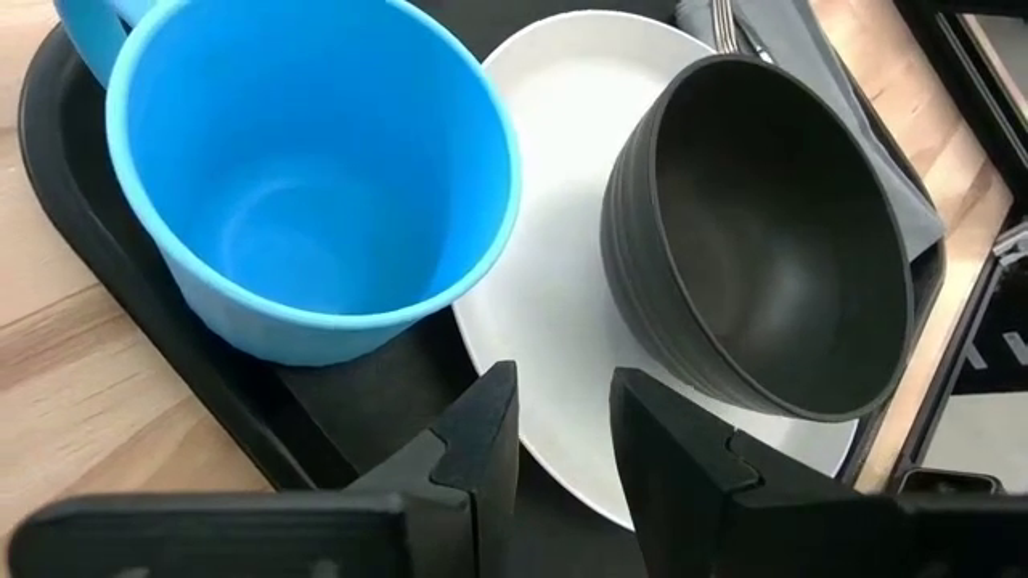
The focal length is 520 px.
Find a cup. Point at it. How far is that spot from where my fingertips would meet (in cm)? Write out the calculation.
Where the fingertips would meet: at (567, 384), depth ≈ 11.0 cm
Cup: at (305, 177), depth ≈ 18.3 cm
Forward = object depth - fingertip depth = 18.3 - 11.0 = 7.3 cm
Right of the fingertips ≈ -8.5 cm
Down from the fingertips ≈ -6.0 cm
Distance = √(forward² + right² + down²) = √(7.3² + (-8.5)² + (-6.0)²) = 12.7 cm
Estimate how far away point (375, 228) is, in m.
0.19
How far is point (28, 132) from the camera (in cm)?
14.3
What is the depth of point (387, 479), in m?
0.06
